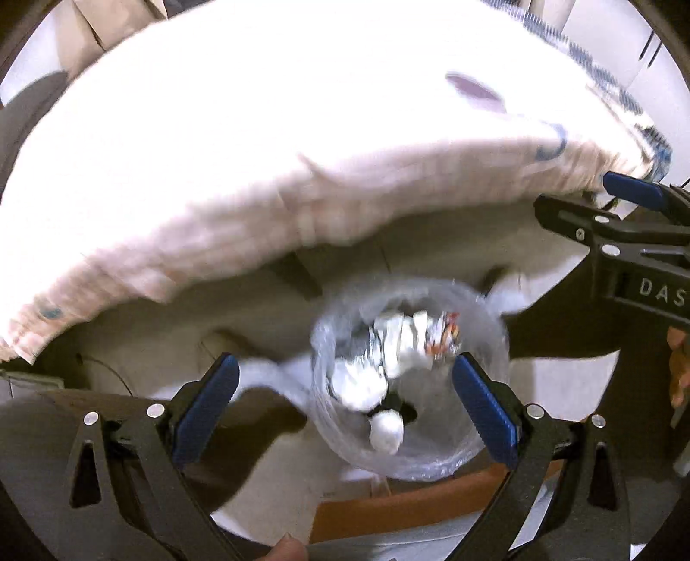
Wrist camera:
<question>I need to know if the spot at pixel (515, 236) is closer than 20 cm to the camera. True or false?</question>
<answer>false</answer>
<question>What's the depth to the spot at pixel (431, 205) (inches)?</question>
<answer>approx. 5.8 in</answer>
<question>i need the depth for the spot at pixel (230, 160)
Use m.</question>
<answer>approx. 0.099 m</answer>
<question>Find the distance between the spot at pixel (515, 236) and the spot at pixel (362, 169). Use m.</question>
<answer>approx. 0.574 m</answer>
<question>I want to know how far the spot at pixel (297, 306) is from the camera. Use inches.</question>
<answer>approx. 18.5 in</answer>
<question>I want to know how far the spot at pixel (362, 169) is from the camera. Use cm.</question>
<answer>approx. 10.8 cm</answer>
